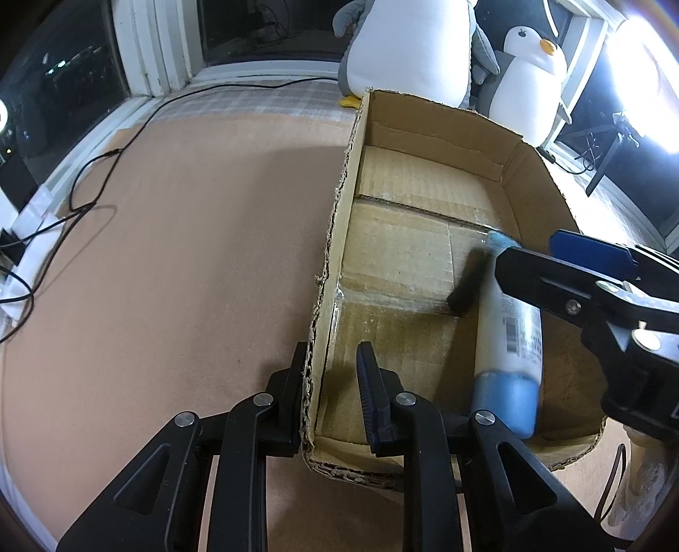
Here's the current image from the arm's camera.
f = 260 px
measured depth of pixel 298,149 - 22.3 cm.
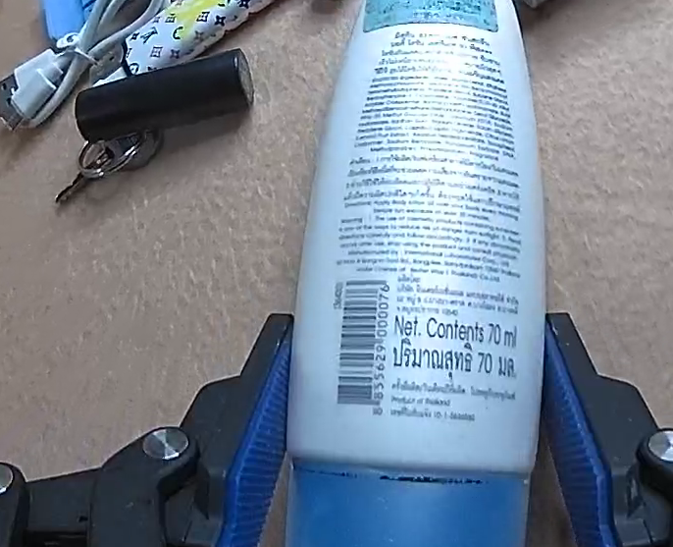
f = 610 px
measured depth of pixel 124,86 - 16.0 cm.
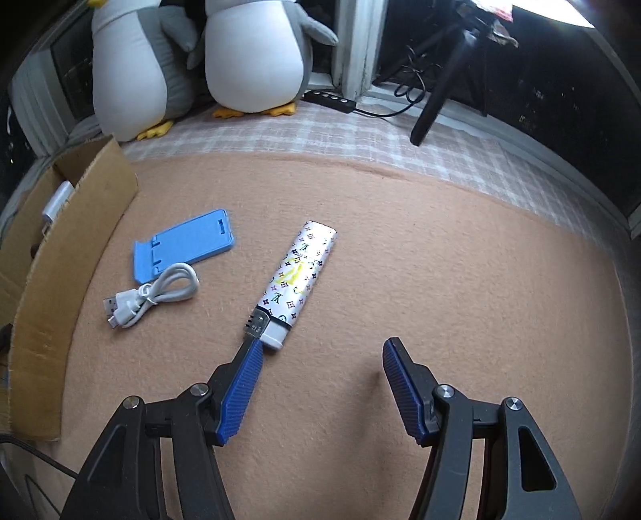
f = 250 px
measured depth of pixel 446,346 - 13.5 cm.
